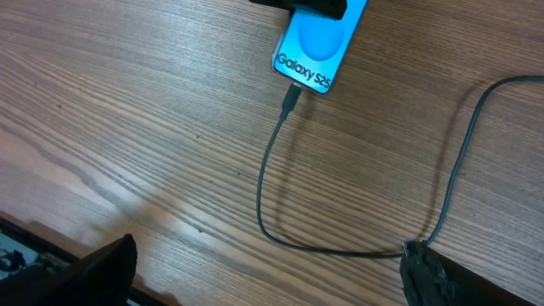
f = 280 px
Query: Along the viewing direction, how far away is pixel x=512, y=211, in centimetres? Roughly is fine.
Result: 25 centimetres.
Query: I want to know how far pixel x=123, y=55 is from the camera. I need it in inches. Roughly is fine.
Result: 13 inches.
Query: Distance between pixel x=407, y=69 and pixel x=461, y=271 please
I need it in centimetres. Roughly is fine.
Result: 24 centimetres.
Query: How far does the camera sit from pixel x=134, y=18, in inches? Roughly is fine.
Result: 13 inches.
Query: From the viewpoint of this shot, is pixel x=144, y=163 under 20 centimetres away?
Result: Nope.
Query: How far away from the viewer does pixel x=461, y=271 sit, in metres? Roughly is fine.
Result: 0.07 metres.
